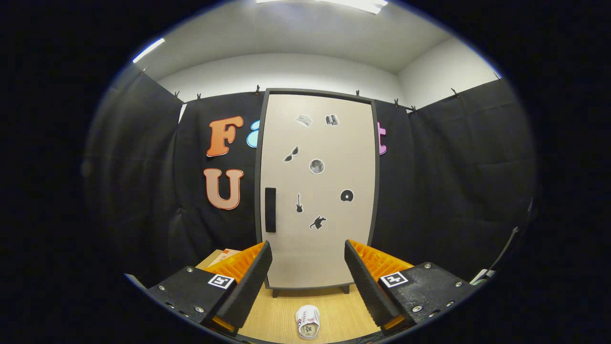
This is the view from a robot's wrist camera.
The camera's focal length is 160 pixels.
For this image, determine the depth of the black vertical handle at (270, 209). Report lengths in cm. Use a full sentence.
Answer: The black vertical handle at (270, 209) lies at roughly 39.0 cm from the camera.
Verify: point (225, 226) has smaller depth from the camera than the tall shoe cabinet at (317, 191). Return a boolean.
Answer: false
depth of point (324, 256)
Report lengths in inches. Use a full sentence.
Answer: The range from the camera to point (324, 256) is 16.8 in.
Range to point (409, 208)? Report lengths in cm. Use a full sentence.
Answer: Along the camera's viewing axis, point (409, 208) is 100.4 cm out.
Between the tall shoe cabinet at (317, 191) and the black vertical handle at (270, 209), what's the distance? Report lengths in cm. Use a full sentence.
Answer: The tall shoe cabinet at (317, 191) and the black vertical handle at (270, 209) sit about 13.7 cm from each other.
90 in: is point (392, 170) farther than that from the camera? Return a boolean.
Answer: false
